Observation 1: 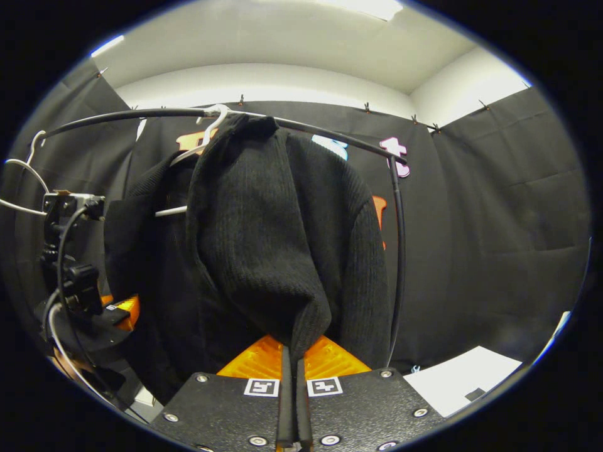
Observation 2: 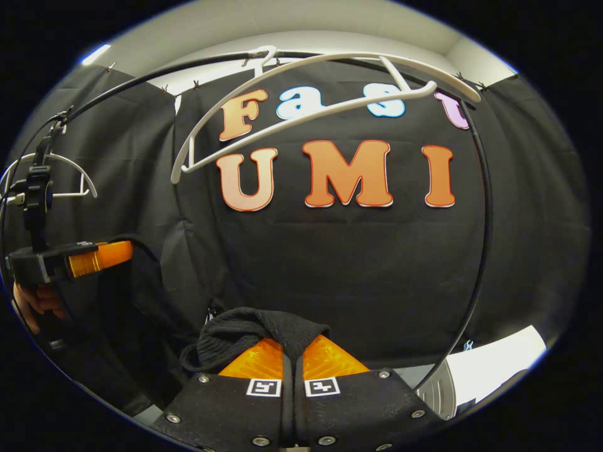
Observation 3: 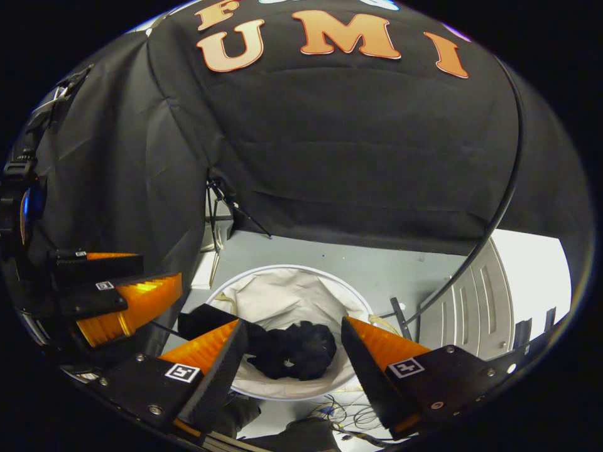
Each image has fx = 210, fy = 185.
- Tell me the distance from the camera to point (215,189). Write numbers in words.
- thirty-nine inches
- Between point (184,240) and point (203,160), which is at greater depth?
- point (184,240)
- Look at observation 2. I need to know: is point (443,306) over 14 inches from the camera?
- yes
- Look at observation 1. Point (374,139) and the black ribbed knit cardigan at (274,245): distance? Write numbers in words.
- fifty-one inches
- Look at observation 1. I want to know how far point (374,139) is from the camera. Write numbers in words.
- forty-four inches
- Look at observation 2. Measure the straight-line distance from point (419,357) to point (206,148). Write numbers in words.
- seventy-eight inches
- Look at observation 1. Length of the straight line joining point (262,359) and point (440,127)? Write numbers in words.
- seventy-six inches
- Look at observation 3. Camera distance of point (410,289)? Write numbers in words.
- forty-two inches
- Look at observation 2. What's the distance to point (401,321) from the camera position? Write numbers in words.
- thirty-three inches
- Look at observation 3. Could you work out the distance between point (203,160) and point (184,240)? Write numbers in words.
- twenty-two inches
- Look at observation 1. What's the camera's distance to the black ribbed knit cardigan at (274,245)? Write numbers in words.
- five inches
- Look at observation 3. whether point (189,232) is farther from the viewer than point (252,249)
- no
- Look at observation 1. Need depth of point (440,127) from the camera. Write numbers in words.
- forty-seven inches
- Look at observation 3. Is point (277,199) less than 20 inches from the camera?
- no
